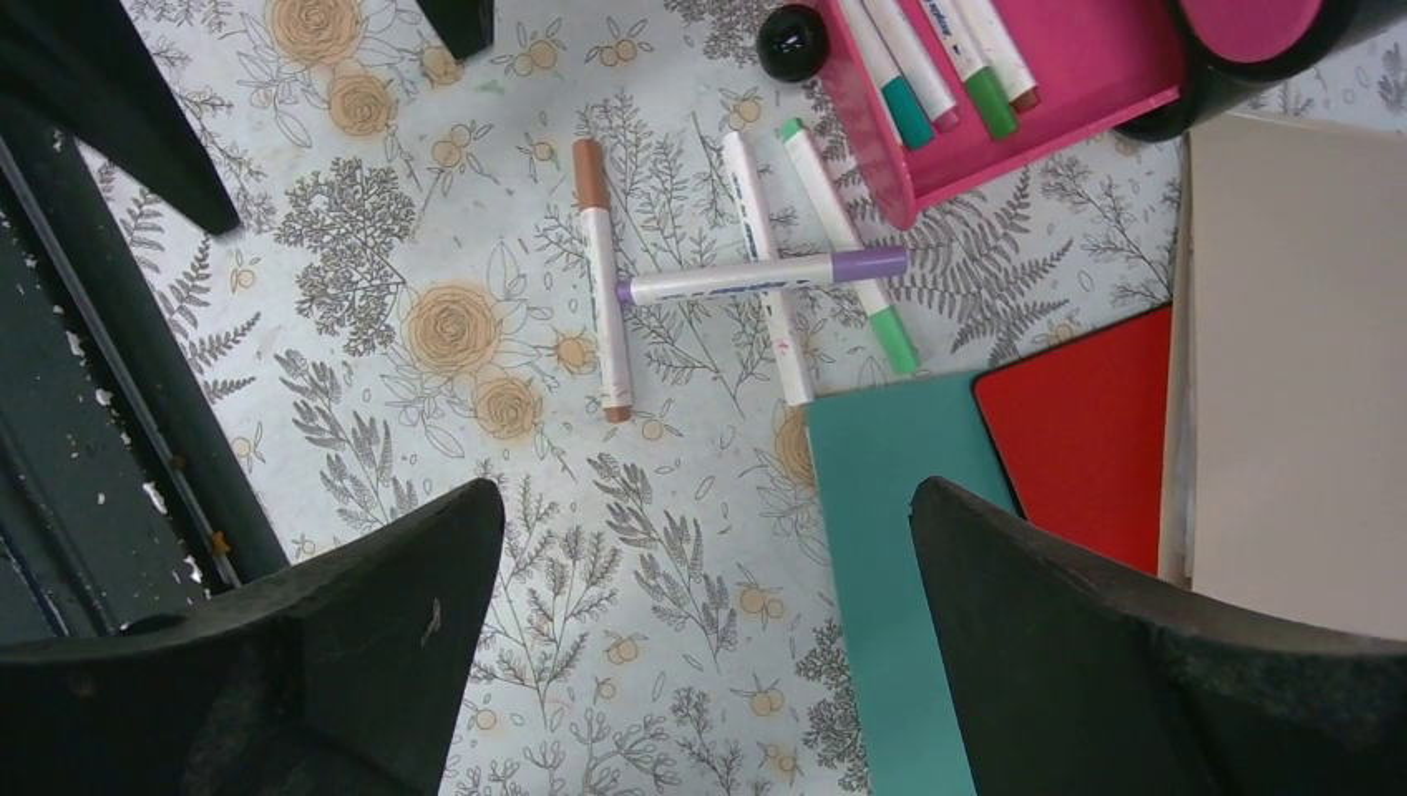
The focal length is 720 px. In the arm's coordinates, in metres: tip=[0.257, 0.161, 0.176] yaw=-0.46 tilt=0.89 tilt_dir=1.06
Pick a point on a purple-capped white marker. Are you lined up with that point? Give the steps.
Purple-capped white marker: at (871, 264)
Going straight down, the gripper lands at: (688, 453)
Offset right in the image ~ 0.076 m
Offset up in the image ~ 0.079 m
Image right, in the arm's axes = (cos(yaw), sin(yaw)) = (cos(-0.46), sin(-0.46)) = (0.896, -0.444)
Image up, in the arm's axes = (-sin(yaw), cos(yaw)) = (0.444, 0.896)
Move = offset right * image right + offset up * image up = 0.076 * (0.896, -0.444) + 0.079 * (0.444, 0.896) = (0.103, 0.037) m
New position = tip + move = (0.257, 0.161) + (0.103, 0.037) = (0.360, 0.198) m
Distance to move = sqrt(0.103**2 + 0.037**2) = 0.109 m
Lined up (within 0.02 m)? 0.109 >= 0.02, so no
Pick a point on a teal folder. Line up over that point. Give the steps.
Teal folder: at (896, 435)
Going straight down, the gripper lands at: (688, 453)
Offset right in the image ~ 0.094 m
Offset up in the image ~ 0.008 m
Image right, in the arm's axes = (cos(yaw), sin(yaw)) = (cos(-0.46), sin(-0.46)) = (0.896, -0.444)
Image up, in the arm's axes = (-sin(yaw), cos(yaw)) = (0.444, 0.896)
Move = offset right * image right + offset up * image up = 0.094 * (0.896, -0.444) + 0.008 * (0.444, 0.896) = (0.088, -0.035) m
New position = tip + move = (0.257, 0.161) + (0.088, -0.035) = (0.345, 0.126) m
Distance to move = sqrt(0.088**2 + (-0.035)**2) = 0.095 m
Lined up before the move (within 0.02 m)? 0.095 >= 0.02, so no
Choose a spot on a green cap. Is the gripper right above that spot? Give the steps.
Green cap: at (984, 87)
Going straight down, the gripper lands at: (688, 453)
Offset right in the image ~ 0.128 m
Offset up in the image ~ 0.157 m
Image right, in the arm's axes = (cos(yaw), sin(yaw)) = (cos(-0.46), sin(-0.46)) = (0.896, -0.444)
Image up, in the arm's axes = (-sin(yaw), cos(yaw)) = (0.444, 0.896)
Move = offset right * image right + offset up * image up = 0.128 * (0.896, -0.444) + 0.157 * (0.444, 0.896) = (0.184, 0.084) m
New position = tip + move = (0.257, 0.161) + (0.184, 0.084) = (0.441, 0.245) m
Distance to move = sqrt(0.184**2 + 0.084**2) = 0.202 m
Lined up (within 0.02 m)? 0.202 >= 0.02, so no
